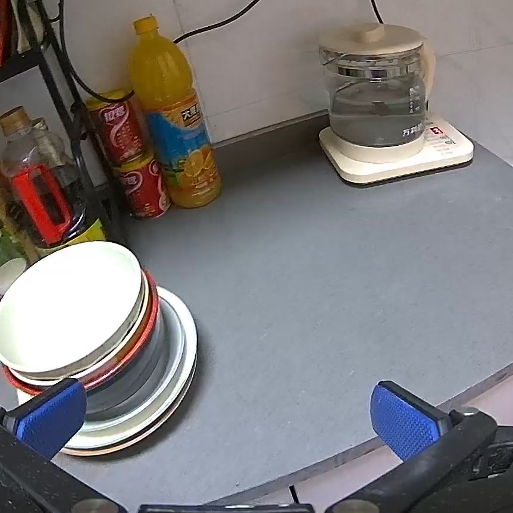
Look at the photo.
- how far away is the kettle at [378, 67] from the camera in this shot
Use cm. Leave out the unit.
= 48.8
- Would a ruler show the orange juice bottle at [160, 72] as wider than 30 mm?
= yes
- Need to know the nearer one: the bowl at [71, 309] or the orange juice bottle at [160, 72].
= bowl
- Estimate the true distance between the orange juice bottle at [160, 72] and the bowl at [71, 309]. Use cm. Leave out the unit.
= 32.3
